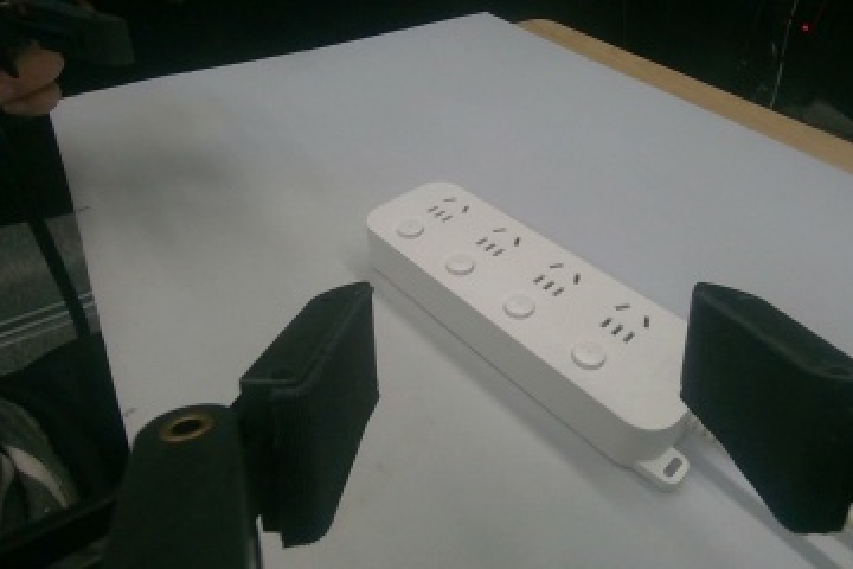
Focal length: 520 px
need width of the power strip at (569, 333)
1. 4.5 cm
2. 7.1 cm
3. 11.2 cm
2.
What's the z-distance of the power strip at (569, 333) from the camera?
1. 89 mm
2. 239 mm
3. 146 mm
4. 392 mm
2.
